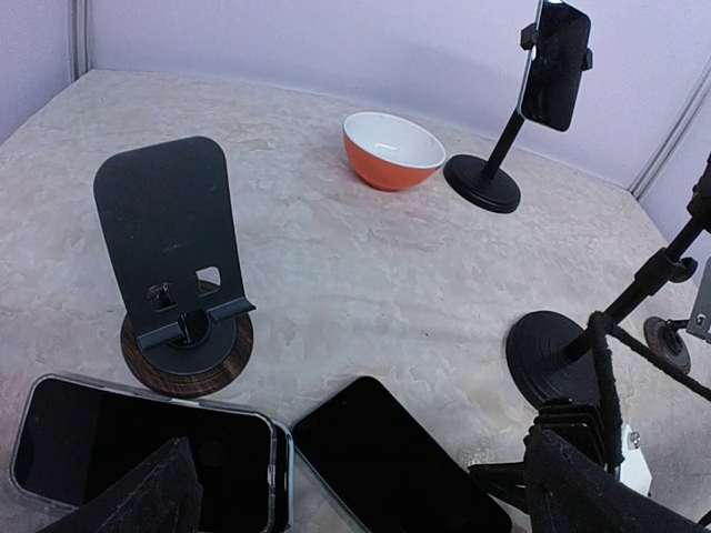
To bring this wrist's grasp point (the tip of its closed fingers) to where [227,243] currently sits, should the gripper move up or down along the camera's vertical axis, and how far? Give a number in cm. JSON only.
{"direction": "up", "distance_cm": 6.3}

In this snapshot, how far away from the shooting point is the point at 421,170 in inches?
15.07

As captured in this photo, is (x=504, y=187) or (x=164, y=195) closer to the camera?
(x=164, y=195)

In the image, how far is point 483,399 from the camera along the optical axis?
278 millimetres

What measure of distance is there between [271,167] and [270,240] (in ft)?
0.381

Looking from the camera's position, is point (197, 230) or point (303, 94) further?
point (303, 94)

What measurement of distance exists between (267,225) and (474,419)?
23.8cm

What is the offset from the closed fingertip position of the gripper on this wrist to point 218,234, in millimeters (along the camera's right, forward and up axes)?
(-74, 103, 68)

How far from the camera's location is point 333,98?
582 millimetres

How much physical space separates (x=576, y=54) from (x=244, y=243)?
392 mm

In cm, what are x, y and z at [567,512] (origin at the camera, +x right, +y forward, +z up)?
(4.9, 7.0, -5.7)

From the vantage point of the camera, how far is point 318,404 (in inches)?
9.61

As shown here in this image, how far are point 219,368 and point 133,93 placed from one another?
1.480ft

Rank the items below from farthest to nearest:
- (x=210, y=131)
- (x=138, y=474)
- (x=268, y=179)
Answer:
(x=210, y=131), (x=268, y=179), (x=138, y=474)

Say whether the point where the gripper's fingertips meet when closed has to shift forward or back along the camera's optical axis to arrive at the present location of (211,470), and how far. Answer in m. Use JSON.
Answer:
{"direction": "forward", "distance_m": 0.084}

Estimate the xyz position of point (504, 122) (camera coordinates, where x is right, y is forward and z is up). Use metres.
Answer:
(0.275, 0.661, 0.268)

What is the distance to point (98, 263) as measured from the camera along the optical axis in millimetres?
267

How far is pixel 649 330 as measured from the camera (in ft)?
1.285

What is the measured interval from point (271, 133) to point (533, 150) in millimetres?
525

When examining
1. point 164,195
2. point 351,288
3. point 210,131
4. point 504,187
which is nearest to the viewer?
point 164,195

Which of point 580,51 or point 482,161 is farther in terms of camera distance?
point 482,161

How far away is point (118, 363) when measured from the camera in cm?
22.1

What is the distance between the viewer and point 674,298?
47.8 centimetres

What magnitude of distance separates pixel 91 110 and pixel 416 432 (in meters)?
0.533

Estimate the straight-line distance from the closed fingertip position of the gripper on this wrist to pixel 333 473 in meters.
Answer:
0.134

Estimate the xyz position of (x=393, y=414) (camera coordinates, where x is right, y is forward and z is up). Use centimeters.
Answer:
(2.4, 24.4, -9.6)

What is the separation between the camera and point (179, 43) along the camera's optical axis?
20.38 inches
